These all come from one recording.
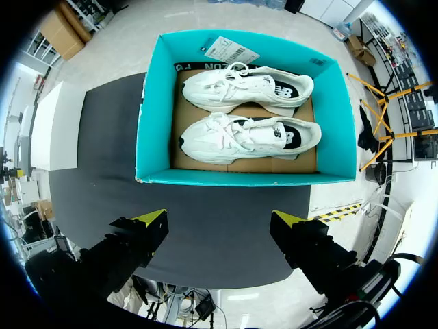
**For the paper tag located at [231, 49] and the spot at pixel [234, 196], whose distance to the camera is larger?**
the spot at pixel [234, 196]

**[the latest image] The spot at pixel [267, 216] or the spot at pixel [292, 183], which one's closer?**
the spot at pixel [292, 183]

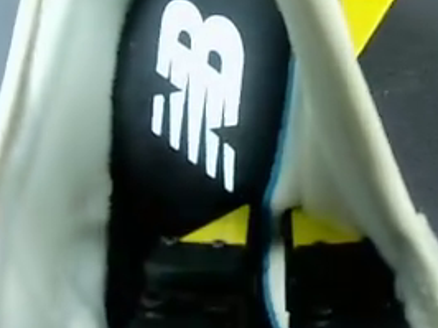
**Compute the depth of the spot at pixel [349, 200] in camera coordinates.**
approx. 0.083 metres

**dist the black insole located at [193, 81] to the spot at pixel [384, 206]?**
approx. 0.065 metres

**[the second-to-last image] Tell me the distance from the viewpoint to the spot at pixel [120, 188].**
approx. 0.346 metres

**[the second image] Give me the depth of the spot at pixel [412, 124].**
approx. 0.120 metres

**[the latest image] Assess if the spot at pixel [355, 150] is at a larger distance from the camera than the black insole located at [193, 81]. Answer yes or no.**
no

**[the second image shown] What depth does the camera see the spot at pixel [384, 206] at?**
approx. 0.075 metres

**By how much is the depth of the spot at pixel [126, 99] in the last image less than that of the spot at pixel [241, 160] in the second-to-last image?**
0.233 metres

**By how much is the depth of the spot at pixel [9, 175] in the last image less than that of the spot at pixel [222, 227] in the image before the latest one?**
0.278 metres

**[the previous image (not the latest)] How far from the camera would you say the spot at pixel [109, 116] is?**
approx. 0.344 metres

